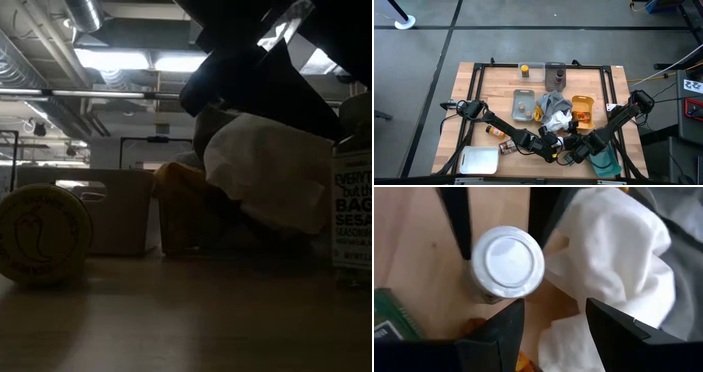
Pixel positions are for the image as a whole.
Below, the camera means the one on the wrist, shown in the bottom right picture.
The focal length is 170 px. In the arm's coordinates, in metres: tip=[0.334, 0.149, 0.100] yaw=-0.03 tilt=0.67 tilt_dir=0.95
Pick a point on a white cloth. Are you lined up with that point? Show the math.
White cloth: pixel (615, 270)
Where the gripper would land if lowered straight down: (510, 308)
Offset right in the picture ~ 0.054 m
Offset up in the picture ~ 0.030 m
Picture right, in the arm's axes = (cos(yaw), sin(yaw)) = (cos(-0.03), sin(-0.03)) = (1.000, -0.030)
Picture up, in the arm's axes = (-sin(yaw), cos(yaw)) = (0.030, 1.000)
Move = offset right * picture right + offset up * picture up = 0.054 * (1.000, -0.030) + 0.030 * (0.030, 1.000) = (0.055, 0.028) m
Target = tip + move = (0.334, 0.149) + (0.055, 0.028) = (0.389, 0.177) m
Length of the move = sqrt(0.055**2 + 0.028**2) = 0.062 m
Lined up (within 0.02 m)? 0.062 >= 0.02, so no
